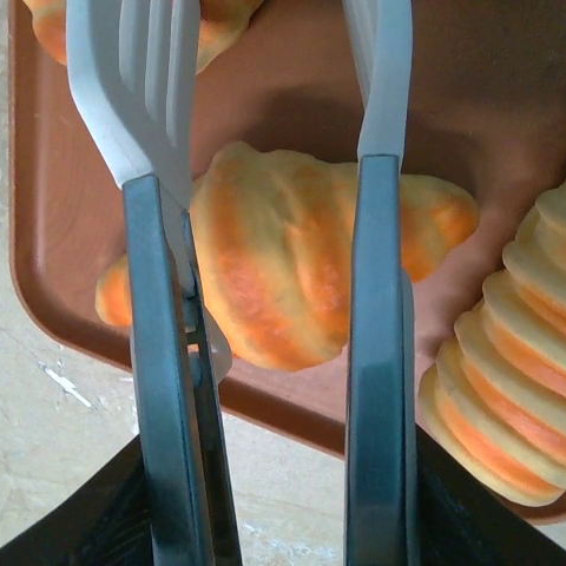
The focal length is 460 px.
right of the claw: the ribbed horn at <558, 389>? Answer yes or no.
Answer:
Yes.
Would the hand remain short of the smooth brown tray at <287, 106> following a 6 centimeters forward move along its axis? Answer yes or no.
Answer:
Yes.
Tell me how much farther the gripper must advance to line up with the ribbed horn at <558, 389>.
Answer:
Roughly 1.2 inches.
